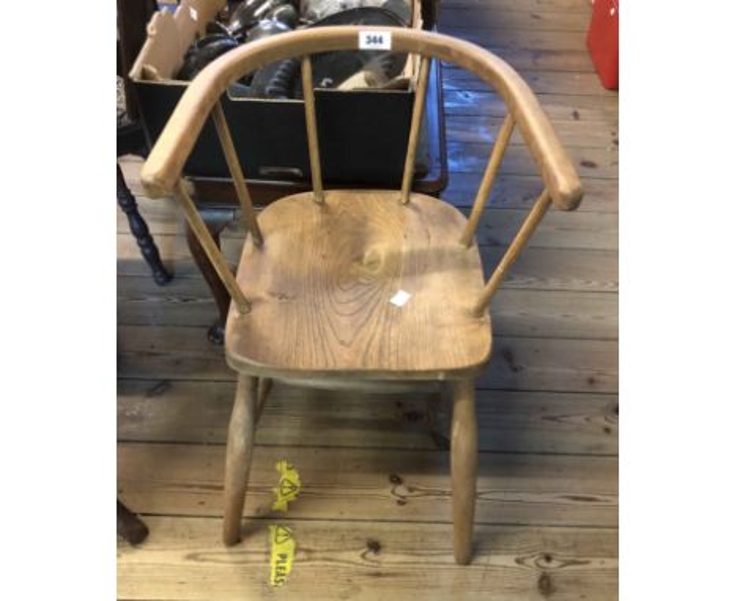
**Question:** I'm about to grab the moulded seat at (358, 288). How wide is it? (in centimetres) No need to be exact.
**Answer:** 27 cm

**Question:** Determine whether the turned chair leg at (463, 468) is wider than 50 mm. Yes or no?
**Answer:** No

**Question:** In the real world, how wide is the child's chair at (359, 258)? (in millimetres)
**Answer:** 410 mm

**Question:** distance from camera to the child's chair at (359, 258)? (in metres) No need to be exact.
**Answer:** 1.17 m

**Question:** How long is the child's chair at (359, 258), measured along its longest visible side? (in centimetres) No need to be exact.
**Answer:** 61 cm

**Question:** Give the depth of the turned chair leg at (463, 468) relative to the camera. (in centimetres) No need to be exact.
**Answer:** 114 cm

